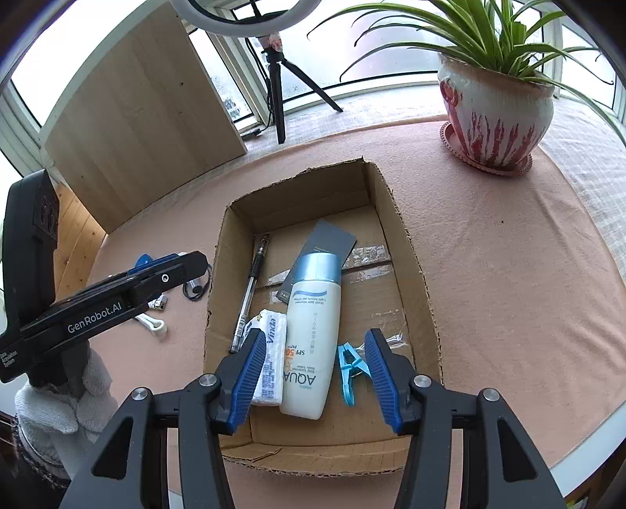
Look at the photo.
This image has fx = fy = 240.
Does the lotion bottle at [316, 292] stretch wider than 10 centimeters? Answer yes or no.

No

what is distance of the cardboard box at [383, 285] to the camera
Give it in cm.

Approx. 21.8 centimeters

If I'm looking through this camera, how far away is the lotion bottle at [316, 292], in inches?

Approx. 7.8 inches

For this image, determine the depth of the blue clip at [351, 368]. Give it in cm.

Approx. 17.5 centimeters

